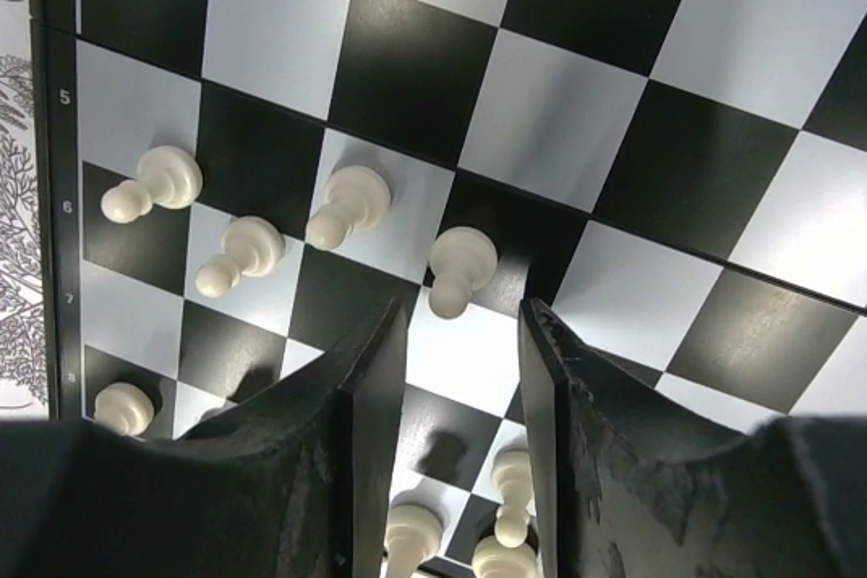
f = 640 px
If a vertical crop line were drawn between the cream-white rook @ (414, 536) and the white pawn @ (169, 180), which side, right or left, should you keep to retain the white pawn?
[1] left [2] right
1
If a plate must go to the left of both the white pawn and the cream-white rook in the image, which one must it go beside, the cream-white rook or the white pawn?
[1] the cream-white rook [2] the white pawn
2
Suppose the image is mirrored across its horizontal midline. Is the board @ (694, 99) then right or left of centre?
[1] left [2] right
2
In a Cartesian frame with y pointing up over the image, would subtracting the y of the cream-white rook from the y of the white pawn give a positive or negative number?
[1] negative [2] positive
2
